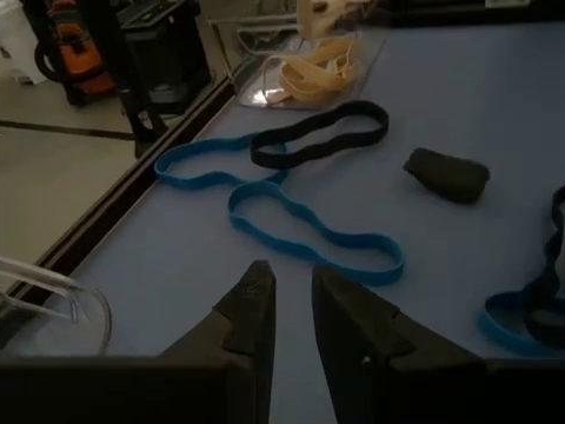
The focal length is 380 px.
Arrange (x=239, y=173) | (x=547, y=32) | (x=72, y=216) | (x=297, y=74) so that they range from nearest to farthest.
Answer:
(x=239, y=173) → (x=297, y=74) → (x=547, y=32) → (x=72, y=216)

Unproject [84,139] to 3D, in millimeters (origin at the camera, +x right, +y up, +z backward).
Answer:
(-1237, 451, -2301)

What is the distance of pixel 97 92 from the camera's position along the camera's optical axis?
269.8 centimetres

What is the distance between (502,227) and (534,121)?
0.473 feet

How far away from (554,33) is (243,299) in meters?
0.563

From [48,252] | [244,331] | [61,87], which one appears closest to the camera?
[244,331]

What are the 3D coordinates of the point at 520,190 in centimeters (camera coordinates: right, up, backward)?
(18.0, 1.6, -29.8)

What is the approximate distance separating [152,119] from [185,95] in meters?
0.418

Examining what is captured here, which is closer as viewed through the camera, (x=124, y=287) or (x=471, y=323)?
(x=471, y=323)

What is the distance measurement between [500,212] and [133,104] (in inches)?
77.89

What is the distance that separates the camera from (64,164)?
83.58 inches

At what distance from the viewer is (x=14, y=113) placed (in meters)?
2.817

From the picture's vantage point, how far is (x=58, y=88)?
302.6 cm

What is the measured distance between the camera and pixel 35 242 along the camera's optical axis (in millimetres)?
1662

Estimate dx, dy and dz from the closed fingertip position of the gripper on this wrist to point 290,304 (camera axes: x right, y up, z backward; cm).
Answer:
(0.1, -4.2, -14.6)

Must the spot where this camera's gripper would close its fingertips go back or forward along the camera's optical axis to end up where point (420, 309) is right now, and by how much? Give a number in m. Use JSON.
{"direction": "forward", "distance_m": 0.129}

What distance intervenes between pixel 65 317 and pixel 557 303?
320 millimetres

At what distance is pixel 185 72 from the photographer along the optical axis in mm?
2331

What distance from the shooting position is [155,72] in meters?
2.262

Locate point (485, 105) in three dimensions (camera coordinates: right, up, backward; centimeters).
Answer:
(20.0, 10.5, -38.7)

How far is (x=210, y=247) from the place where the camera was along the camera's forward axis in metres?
0.304

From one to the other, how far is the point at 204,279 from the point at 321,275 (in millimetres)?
200

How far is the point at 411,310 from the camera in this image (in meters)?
0.239

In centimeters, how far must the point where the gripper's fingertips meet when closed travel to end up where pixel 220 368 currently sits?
7.6

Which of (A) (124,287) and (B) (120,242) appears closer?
(A) (124,287)

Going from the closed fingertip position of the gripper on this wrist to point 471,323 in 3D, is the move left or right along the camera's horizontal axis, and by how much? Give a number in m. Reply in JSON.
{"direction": "right", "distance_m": 0.106}

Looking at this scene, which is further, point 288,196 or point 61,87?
point 61,87
